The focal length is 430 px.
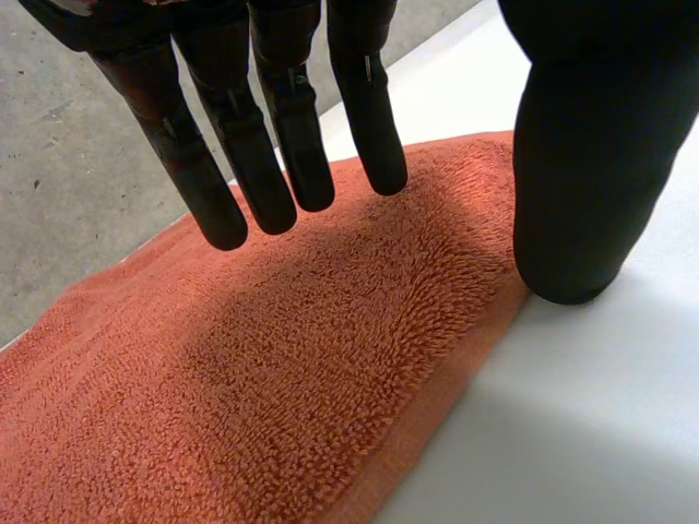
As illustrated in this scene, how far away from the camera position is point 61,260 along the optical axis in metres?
0.411

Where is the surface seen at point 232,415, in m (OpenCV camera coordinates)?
(-0.031, 0.040, 0.113)

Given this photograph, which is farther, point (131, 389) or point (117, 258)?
point (117, 258)

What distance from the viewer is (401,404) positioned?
0.093m

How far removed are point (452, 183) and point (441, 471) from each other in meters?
0.104

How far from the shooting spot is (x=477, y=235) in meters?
0.126

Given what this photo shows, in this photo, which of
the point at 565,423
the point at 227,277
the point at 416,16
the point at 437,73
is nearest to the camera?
the point at 565,423

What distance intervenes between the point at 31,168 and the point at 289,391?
414 millimetres

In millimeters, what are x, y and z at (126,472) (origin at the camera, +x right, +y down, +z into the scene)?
(-62, 57, 117)

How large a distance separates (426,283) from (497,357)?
0.031 meters

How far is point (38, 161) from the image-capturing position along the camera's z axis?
39.3 centimetres

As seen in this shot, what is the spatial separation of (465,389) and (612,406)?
2.7cm

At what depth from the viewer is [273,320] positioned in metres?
0.142

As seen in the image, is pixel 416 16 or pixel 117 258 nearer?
pixel 117 258

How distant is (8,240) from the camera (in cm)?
38.6

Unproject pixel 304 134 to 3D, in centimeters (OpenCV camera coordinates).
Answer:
(-1.5, -4.2, 13.9)

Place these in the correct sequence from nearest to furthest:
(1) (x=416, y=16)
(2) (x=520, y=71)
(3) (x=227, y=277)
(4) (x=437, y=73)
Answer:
(3) (x=227, y=277)
(2) (x=520, y=71)
(4) (x=437, y=73)
(1) (x=416, y=16)

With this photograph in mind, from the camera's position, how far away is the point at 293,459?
93 mm

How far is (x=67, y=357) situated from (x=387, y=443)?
0.628ft

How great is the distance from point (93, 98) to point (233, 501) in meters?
0.447

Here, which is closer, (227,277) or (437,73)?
(227,277)

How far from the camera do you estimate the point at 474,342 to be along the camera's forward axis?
0.099m

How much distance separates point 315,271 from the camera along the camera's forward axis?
0.157 metres
